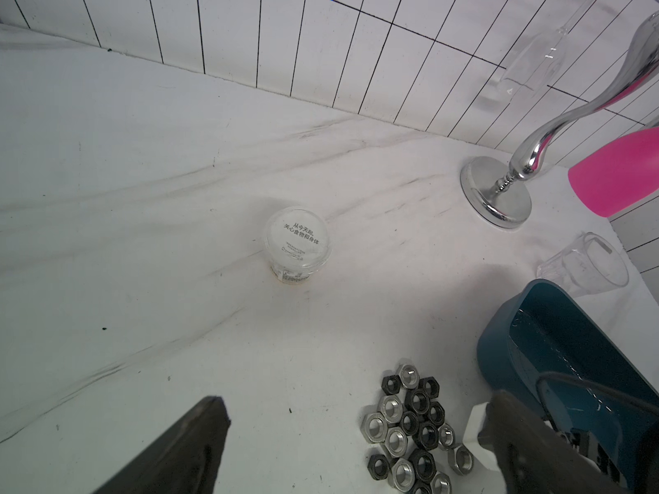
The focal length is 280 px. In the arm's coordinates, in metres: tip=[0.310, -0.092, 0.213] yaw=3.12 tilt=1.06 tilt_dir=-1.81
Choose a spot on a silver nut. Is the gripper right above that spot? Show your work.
Silver nut: pixel (375, 426)
Spot straight below the gripper: (271, 420)
Error right in the picture ≈ 0.103 m
Error up in the picture ≈ -0.004 m
Picture right, in the arm's axes = (cos(yaw), sin(yaw)) = (cos(3.12), sin(3.12)) = (-1.000, 0.022)
Picture up, in the arm's axes = (-sin(yaw), cos(yaw)) = (-0.022, -1.000)
Move = error right × picture right + error up × picture up = 0.103 × (-1.000, 0.022) + (-0.004) × (-0.022, -1.000) = (-0.103, 0.006) m
Goal = tip + move = (0.310, -0.092) + (-0.103, 0.006) = (0.207, -0.086) m
Distance to move = √((-0.103)² + 0.006²) = 0.103 m
Lined up (within 0.02 m)? 0.103 ≥ 0.02, so no
